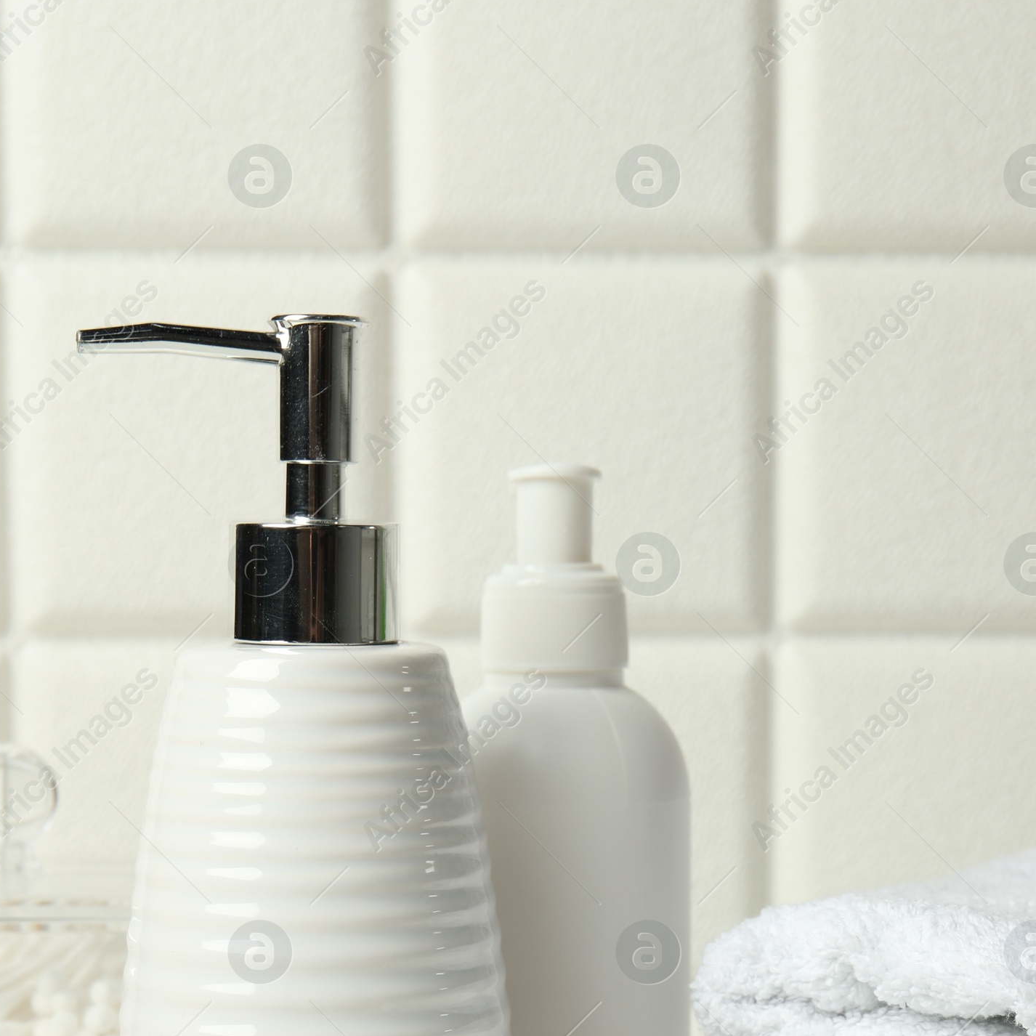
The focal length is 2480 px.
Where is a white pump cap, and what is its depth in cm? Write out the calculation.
Location: (553, 583)
Opposite edges: (553, 463), (553, 673)
Apparent size = 673 - 463 = 210 px
Actual size ≈ 4.2 cm
Distance from the camera = focal length × actual size / apparent size = 2480 × 4.2 / 210 = 49.6 cm
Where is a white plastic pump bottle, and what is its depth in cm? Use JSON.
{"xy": [575, 835], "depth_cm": 48.6}
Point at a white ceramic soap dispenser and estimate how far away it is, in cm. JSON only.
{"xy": [315, 935], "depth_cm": 43.5}
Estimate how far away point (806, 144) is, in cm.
65.5
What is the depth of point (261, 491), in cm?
65.1
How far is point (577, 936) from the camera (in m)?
0.486
